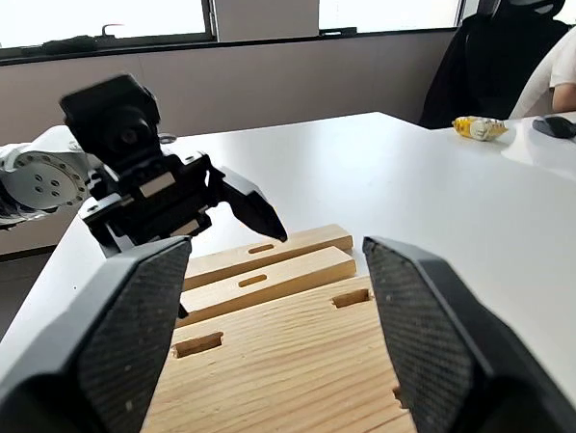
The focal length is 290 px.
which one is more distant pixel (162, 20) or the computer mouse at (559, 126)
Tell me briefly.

Pixel (162, 20) sits farther back.

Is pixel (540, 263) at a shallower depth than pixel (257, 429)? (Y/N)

N.

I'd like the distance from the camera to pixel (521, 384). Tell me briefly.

0.047m.

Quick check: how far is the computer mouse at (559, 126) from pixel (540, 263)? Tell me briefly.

I'd say 0.550m.

